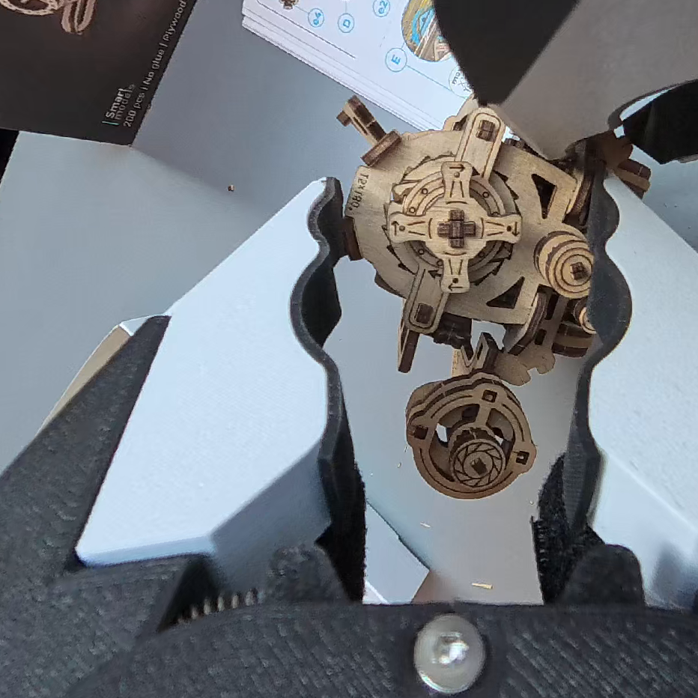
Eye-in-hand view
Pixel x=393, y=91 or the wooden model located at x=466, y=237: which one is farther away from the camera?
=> pixel x=393, y=91
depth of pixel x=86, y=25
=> 24.7 cm
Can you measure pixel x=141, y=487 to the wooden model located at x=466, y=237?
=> 8.1 cm
